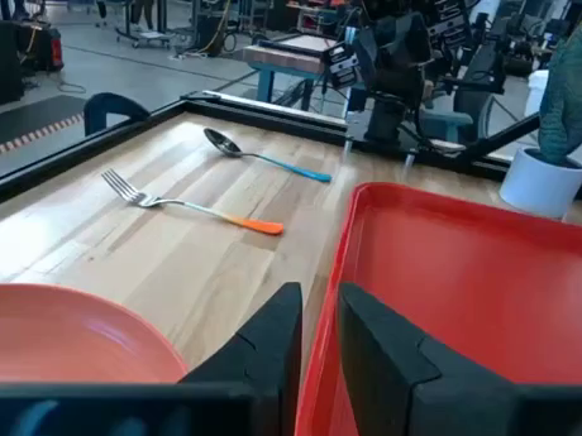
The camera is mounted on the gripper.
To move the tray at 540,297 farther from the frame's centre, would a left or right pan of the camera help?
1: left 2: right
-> 1
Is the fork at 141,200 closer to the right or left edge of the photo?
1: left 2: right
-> 1
